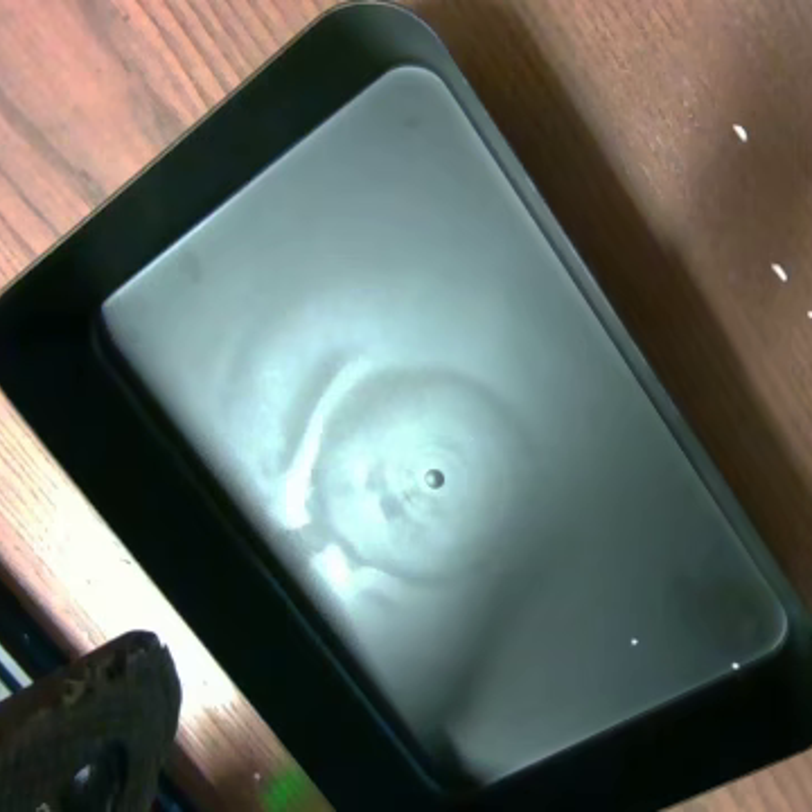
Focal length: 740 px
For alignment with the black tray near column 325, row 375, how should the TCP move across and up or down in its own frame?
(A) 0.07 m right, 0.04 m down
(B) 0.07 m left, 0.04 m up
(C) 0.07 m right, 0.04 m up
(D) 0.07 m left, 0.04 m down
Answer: D
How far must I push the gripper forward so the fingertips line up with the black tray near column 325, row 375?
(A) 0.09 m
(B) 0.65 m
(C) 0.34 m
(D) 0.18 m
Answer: D
